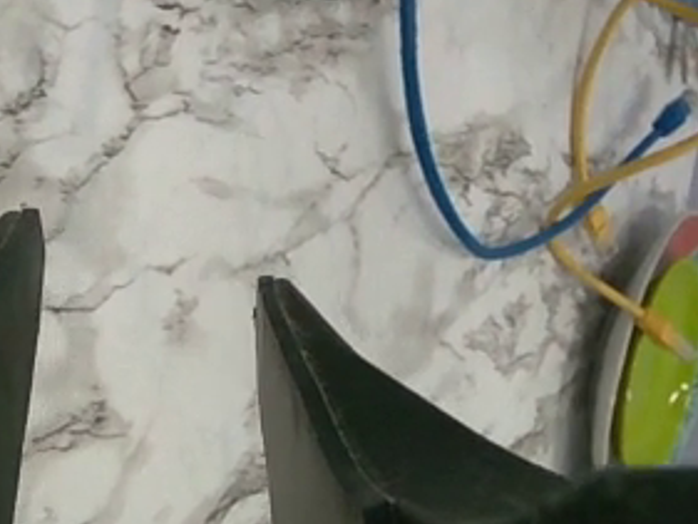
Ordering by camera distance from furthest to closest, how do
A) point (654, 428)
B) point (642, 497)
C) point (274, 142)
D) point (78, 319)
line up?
point (654, 428) > point (274, 142) > point (78, 319) > point (642, 497)

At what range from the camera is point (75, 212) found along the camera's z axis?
0.256 meters

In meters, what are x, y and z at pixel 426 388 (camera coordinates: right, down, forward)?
(0.033, 0.056, 0.457)

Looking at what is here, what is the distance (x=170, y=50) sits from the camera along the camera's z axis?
272 mm

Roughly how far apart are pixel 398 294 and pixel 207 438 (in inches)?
4.73

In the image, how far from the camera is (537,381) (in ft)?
1.874

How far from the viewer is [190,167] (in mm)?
291

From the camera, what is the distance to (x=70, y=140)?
0.249m

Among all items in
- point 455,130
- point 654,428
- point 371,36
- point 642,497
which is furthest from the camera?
point 654,428

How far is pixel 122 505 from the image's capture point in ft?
0.982

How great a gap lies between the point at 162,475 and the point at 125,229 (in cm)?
8.7

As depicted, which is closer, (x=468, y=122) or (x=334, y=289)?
(x=334, y=289)

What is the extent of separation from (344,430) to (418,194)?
0.327 m

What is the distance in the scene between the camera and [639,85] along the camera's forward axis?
61.6 centimetres

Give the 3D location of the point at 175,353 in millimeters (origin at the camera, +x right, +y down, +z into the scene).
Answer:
(-55, 29, 304)

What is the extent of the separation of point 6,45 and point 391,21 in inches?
7.01

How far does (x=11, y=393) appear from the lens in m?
0.117

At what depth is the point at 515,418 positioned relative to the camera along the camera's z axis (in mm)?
554

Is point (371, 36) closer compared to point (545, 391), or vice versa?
point (371, 36)

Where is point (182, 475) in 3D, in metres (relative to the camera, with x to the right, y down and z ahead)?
(-0.055, 0.070, 0.321)

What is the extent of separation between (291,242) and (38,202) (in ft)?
0.381

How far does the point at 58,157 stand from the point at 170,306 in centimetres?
6.8

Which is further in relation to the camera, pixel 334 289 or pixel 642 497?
pixel 334 289
